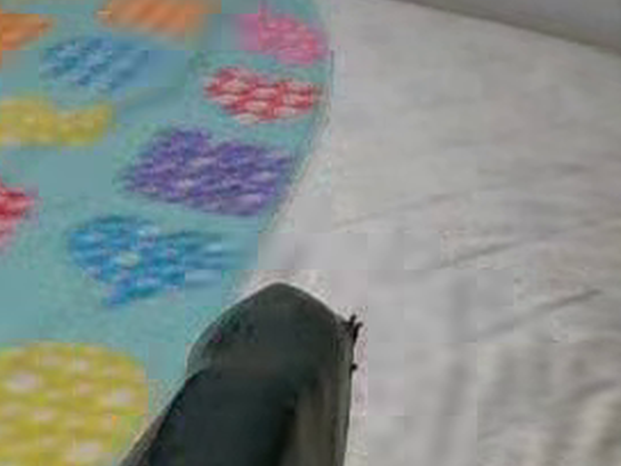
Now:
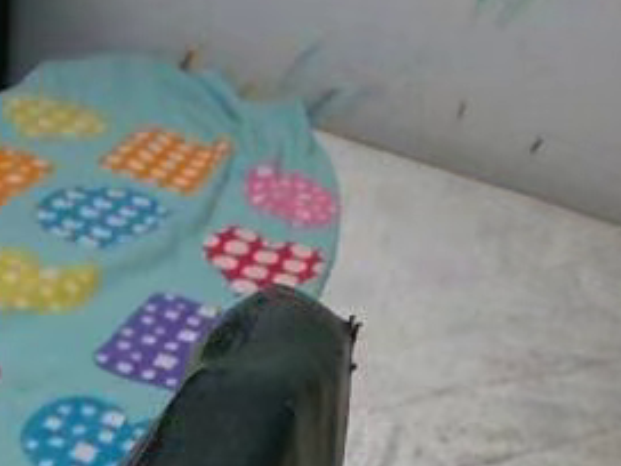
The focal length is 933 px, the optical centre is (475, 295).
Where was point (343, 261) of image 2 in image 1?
[338, 93]
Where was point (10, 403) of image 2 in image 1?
[51, 222]
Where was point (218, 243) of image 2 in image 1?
[217, 82]
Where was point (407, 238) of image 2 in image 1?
[396, 69]
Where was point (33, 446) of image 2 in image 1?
[79, 256]
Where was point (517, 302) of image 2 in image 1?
[505, 119]
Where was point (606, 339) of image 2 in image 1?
[592, 146]
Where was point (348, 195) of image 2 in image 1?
[334, 34]
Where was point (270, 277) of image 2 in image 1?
[270, 109]
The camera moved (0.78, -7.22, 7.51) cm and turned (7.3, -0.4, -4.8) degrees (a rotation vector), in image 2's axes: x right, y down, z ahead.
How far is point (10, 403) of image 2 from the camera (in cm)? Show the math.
In image 1: (51, 222)
Lens distortion: small
With the camera's turn undone = (51, 222) rotated by (-7.3, 0.4, 4.8) degrees = (63, 306)
Disparity in y = 306 - 403 = -97 px
Pixels from centre = 306 - 295 = 11 px
Depth = (focal length · move down - pixels from centre · move ahead) / disparity = (933 · (-7.22) - 11 · 7.51) / (-97) = (-6736.26 - 82.61) / (-97) = -6818.87 / (-97) = 70.3 cm
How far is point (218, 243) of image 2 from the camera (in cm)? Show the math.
In image 1: (217, 82)
Lens distortion: small
With the camera's turn undone = (217, 82) rotated by (-7.3, 0.4, 4.8) degrees = (243, 184)
Disparity in y = 184 - 243 = -59 px
Pixels from centre = 184 - 295 = -111 px
Depth = (focal length · move down - pixels from centre · move ahead) / disparity = (933 · (-7.22) - (-111) · 7.51) / (-59) = (-6736.26 - (-833.61)) / (-59) = -5902.65 / (-59) = 100.0 cm
